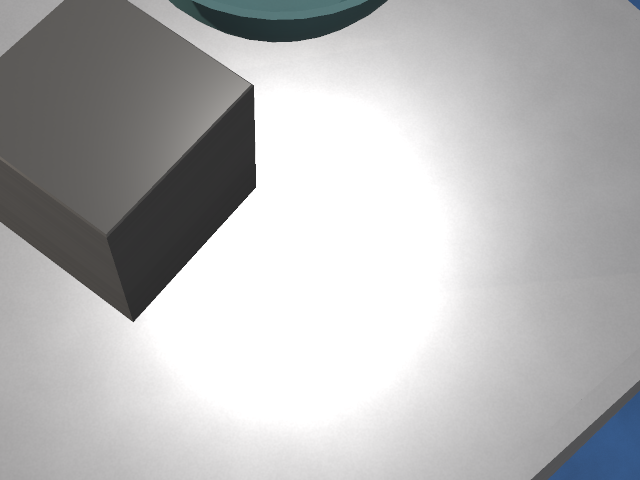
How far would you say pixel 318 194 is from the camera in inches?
13.42

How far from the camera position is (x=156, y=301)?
32.2cm

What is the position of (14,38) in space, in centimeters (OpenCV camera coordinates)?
(-10.4, -6.9, 36.2)

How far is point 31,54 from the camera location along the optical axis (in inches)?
11.36

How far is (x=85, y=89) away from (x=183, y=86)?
0.086ft

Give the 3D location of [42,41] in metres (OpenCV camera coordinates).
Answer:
(-0.076, -0.055, 0.290)

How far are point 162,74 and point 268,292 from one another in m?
0.08

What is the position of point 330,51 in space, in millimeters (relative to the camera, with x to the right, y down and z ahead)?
(4, -66, 366)

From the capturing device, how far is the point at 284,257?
330 mm

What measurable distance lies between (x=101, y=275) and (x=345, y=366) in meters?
0.08

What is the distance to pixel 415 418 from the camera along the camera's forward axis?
0.31m

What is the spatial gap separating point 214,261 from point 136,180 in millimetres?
62

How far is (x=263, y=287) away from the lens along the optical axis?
32.6 centimetres

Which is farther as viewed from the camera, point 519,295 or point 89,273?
point 519,295

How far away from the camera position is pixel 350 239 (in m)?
0.33

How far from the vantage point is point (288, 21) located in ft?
1.05

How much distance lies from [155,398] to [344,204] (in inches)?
3.40

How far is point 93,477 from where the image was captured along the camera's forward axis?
29.8 centimetres

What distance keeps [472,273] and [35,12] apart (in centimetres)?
17.6
